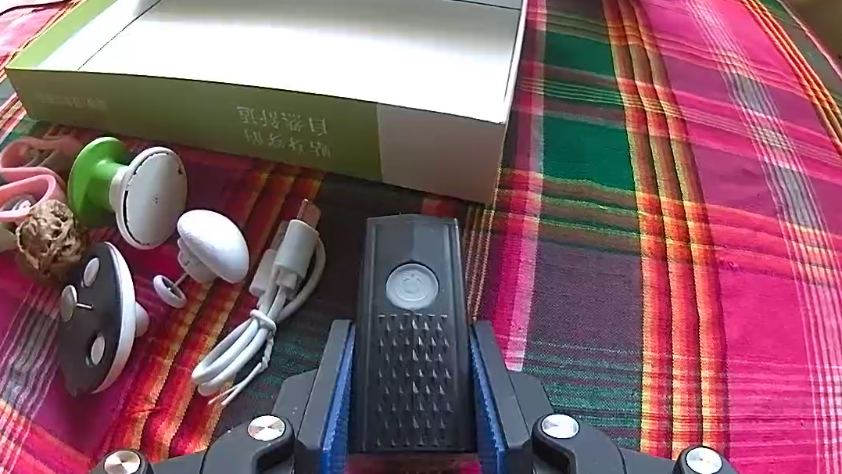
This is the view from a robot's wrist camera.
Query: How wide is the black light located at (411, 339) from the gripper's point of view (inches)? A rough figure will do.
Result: approximately 1 in
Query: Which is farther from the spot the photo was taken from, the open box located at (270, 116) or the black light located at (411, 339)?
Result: the open box
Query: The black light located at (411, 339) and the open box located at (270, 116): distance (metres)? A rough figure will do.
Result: approximately 0.09 m
